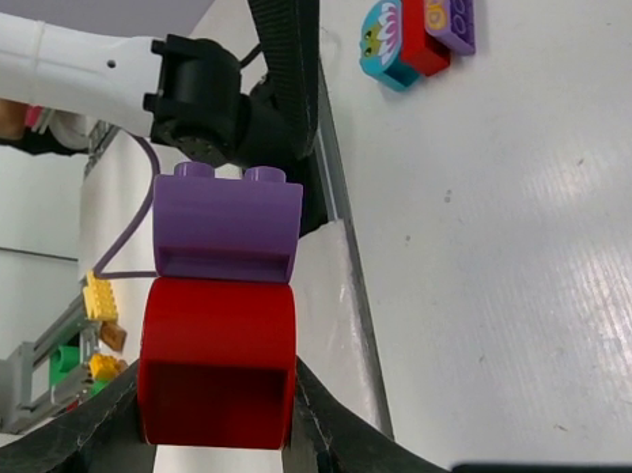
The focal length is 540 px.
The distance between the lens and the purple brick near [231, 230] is 11.4 cm.
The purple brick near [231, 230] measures 3.1 cm across.
